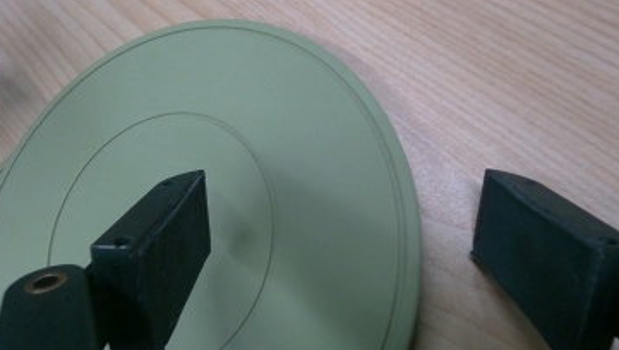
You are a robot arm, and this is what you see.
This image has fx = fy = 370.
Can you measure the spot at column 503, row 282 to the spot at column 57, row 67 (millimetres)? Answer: The estimated distance from the spot at column 57, row 67 to the spot at column 503, row 282 is 205 millimeters.
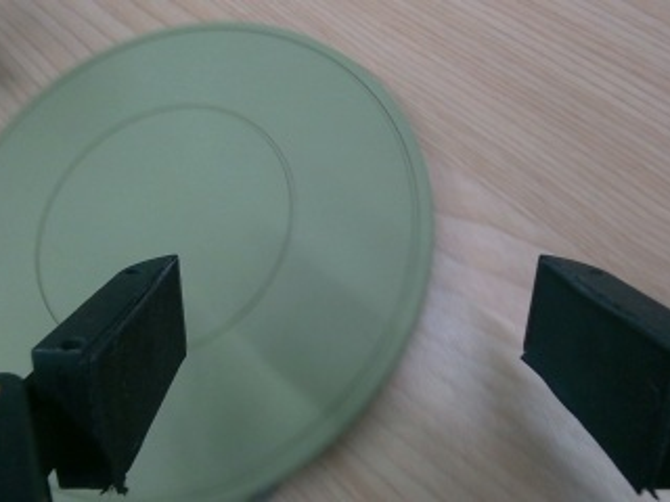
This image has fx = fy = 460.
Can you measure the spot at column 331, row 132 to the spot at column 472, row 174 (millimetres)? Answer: The estimated distance from the spot at column 472, row 174 to the spot at column 331, row 132 is 47 millimeters.
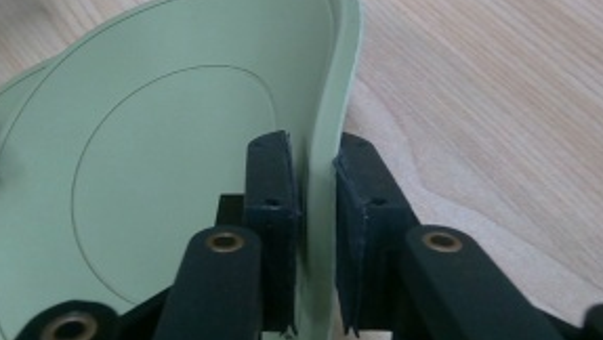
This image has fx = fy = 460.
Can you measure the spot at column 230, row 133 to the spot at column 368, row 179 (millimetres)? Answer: The estimated distance from the spot at column 368, row 179 to the spot at column 230, row 133 is 77 millimeters.
